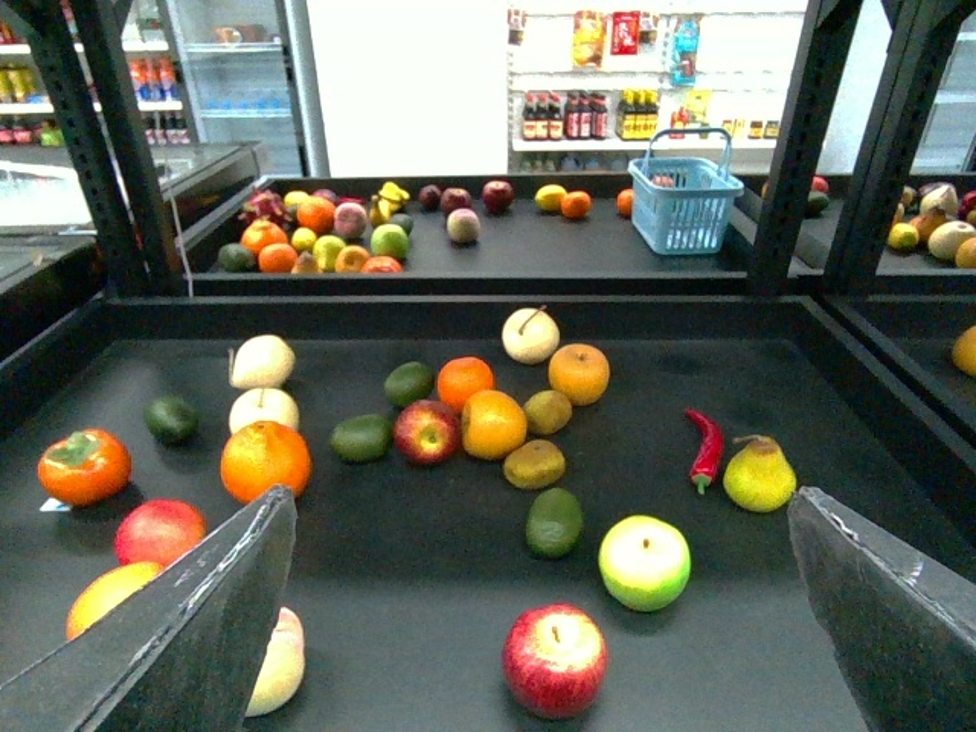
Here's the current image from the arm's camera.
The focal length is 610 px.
Identify whichever of the yellow-green apple at [644, 563] and the red chilli at [705, 446] lies farther from the camera. -> The red chilli.
Set the gripper width for the yellow-green apple at [644, 563]: how wide is it (inches)? -> 3.3 inches.
Please tell me the depth of the yellow pear at [758, 475] as seen from the camera. Measure in inches. -> 25.7 inches.
